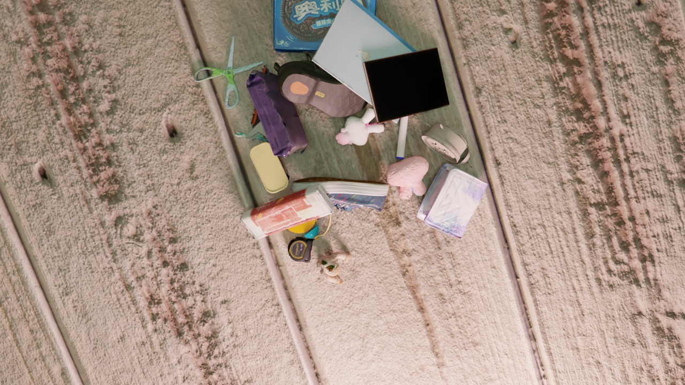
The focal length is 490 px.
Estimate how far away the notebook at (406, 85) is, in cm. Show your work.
Opposite edges: (370, 93), (443, 76)
Physical size parallel to the image plane ~ 17.7 cm
Size in the image = sqrt((443 - 370)**2 + (93 - 76)**2) = 75 px
Depth = focal length * physical size / size in the image = 490 * 17.7 / 75 = 115.6 cm
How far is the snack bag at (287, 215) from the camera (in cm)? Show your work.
Opposite edges: (246, 228), (329, 197)
Physical size parallel to the image plane ~ 20.8 cm
Size in the image = sqrt((329 - 246)**2 + (228 - 197)**2) = 89 px
Depth = focal length * physical size / size in the image = 490 * 20.8 / 89 = 114.5 cm
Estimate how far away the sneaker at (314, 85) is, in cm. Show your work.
Opposite edges: (276, 62), (349, 116)
Physical size parallel to the image plane ~ 21.2 cm
Size in the image = sqrt((349 - 276)**2 + (116 - 62)**2) = 91 px
Depth = focal length * physical size / size in the image = 490 * 21.2 / 91 = 114.2 cm
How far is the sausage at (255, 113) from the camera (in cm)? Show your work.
Opposite edges: (266, 65), (253, 126)
Physical size parallel to the image plane ~ 15.1 cm
Size in the image = sqrt((266 - 253)**2 + (126 - 65)**2) = 62 px
Depth = focal length * physical size / size in the image = 490 * 15.1 / 62 = 119.3 cm
